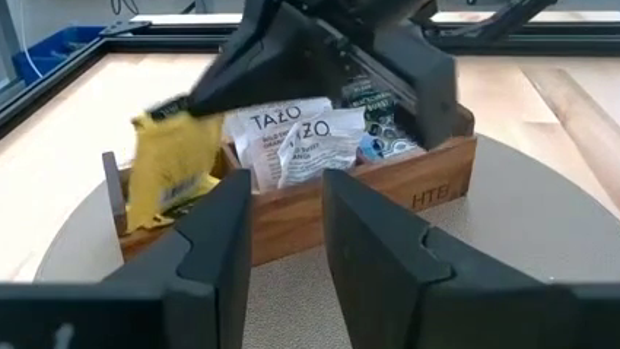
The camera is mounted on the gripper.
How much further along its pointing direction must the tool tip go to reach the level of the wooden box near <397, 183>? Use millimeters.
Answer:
180 millimeters along the approach axis.
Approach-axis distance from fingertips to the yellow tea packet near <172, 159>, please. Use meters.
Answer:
Approximately 0.136 meters.
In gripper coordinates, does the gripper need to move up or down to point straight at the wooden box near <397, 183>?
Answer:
For pointing at the wooden box near <397, 183>, the required vertical shift in the tool frame is down.
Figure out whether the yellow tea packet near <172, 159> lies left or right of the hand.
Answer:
I'm going with left.
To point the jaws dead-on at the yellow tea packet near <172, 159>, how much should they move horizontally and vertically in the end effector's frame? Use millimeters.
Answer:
Move 50 millimeters to the left and 57 millimeters down.
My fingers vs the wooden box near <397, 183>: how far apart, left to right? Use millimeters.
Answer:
That's 89 millimeters to the right.
